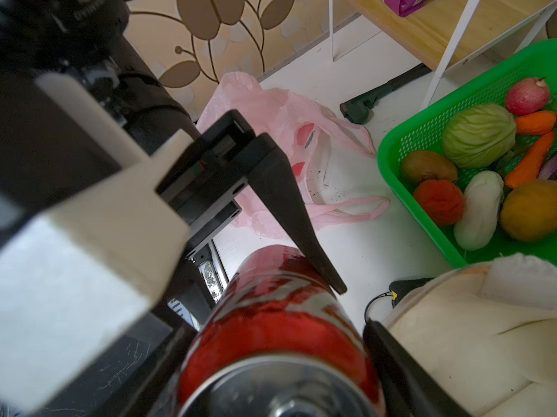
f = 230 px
what is distance of the spot at (x=396, y=141) to the camera -> Approx. 38.7 centimeters
Out of the spot at (x=437, y=170) and the spot at (x=209, y=214), which is closer in? -> The spot at (x=209, y=214)
Is the spot at (x=366, y=104) more remote from the camera than the spot at (x=534, y=219)? -> Yes
Can you tell if the spot at (x=502, y=84) is more than 20 centimeters away from the camera? -> Yes
Estimate how far from the lens the spot at (x=167, y=43) is. -> Approx. 52.3 centimeters
What is the Euclidean distance between the spot at (x=396, y=141) and the spot at (x=437, y=170)? -> Approx. 8.1 centimeters
What distance separates the spot at (x=534, y=219) from the spot at (x=167, y=43)? -> Approx. 73.6 centimeters
Distance, the spot at (x=366, y=104) to the spot at (x=209, y=214)? -> Approx. 51.1 centimeters
